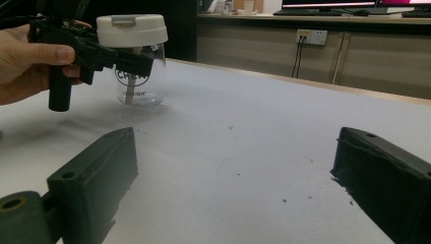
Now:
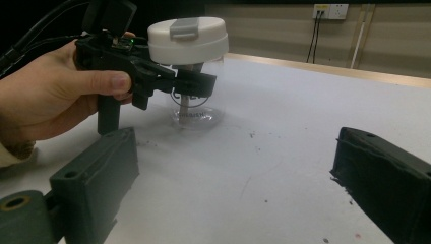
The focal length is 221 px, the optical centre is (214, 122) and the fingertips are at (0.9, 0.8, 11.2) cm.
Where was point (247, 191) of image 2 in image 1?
[223, 168]
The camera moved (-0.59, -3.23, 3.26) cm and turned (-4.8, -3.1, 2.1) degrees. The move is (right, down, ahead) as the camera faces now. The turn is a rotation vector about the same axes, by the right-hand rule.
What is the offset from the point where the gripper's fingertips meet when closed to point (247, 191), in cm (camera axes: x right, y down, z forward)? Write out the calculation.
In image 1: (223, 168)
Lens distortion: small
With the camera's turn undone = (223, 168) rotated by (4.8, 3.1, -2.1) degrees = (236, 149)
Disparity in y = 149 - 191 = -42 px
Pixels from centre = 149 - 122 = 27 px
Depth = (focal length × move down - pixels from centre × move ahead) / disparity = (221 × (-3.23) - 27 × 3.26) / (-42) = (-713.83 - 88.02) / (-42) = -801.85 / (-42) = 19.1 cm
Right of the camera = (x - centre x) × depth / focal length = (247 - 214) × 19.1 / 221 = 2.9 cm
Down from the camera = (y - centre y) × depth / focal length = (191 - 122) × 19.1 / 221 = 6.0 cm
Offset = (right, down, depth) - fingertips = (2.9, 6.0, 19.1) - (0.9, 0.8, 11.2) = (2.0, 5.2, 7.9) cm
Between the fingers? no
